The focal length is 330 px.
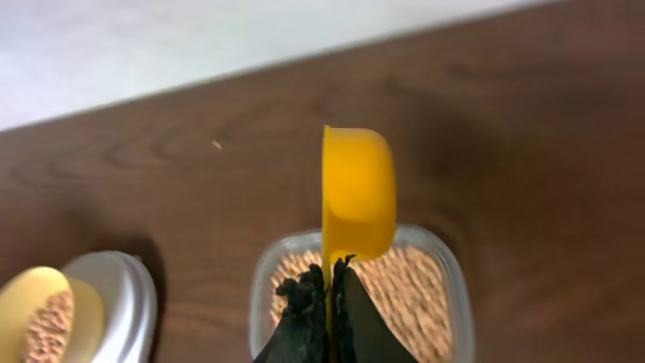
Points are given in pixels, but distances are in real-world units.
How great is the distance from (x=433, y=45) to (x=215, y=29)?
10.97 inches

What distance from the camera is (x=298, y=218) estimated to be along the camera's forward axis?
14.20 inches

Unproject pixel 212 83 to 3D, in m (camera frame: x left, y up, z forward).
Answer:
(0.163, 0.146, 0.495)

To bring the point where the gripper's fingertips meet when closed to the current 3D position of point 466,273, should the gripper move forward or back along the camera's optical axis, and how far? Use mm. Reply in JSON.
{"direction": "forward", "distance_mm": 196}

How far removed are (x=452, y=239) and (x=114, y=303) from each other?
1.138ft

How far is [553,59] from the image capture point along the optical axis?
35.3cm

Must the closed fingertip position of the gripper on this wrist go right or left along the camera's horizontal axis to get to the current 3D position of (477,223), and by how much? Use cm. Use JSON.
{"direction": "right", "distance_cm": 14.9}

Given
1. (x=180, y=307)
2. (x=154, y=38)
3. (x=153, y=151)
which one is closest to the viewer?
(x=180, y=307)

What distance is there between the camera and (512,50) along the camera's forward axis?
14.63 inches

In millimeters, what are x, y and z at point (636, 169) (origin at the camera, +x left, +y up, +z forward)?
(-281, 8, 287)

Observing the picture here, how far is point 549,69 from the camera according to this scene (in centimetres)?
35.0

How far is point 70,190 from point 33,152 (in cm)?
14.7

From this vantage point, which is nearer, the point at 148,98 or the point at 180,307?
the point at 180,307

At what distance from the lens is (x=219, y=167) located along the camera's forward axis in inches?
16.63

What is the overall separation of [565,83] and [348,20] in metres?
0.251

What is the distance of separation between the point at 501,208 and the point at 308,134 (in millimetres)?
224

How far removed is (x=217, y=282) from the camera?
1.170ft

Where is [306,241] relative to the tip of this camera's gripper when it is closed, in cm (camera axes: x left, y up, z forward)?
(1.0, -1.7, 17.8)

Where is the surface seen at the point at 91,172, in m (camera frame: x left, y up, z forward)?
(0.346, 0.010, 0.491)

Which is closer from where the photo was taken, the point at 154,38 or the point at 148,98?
the point at 154,38

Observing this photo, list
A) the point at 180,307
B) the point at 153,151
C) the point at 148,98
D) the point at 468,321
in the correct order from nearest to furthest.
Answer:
the point at 468,321
the point at 180,307
the point at 153,151
the point at 148,98

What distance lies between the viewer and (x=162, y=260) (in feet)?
1.276

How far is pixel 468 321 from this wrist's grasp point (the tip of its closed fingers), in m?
0.167

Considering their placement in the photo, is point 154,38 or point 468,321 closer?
point 468,321

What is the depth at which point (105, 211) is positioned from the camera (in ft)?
1.476

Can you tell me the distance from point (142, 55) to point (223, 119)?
0.479 ft

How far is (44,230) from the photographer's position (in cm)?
46.9
